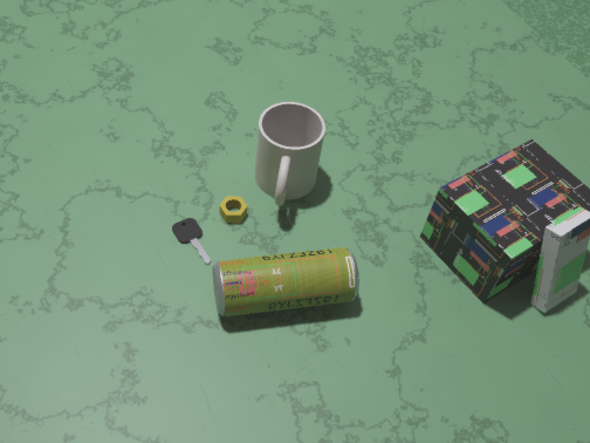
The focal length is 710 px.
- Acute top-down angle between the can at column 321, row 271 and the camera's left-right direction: 12 deg
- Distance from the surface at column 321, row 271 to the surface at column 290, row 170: 13 centimetres
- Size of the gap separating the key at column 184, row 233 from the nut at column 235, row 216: 3 centimetres
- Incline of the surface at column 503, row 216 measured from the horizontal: 0 deg
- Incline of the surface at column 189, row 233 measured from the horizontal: 1 deg
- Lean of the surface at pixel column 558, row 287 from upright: 17 deg
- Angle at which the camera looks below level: 51 deg
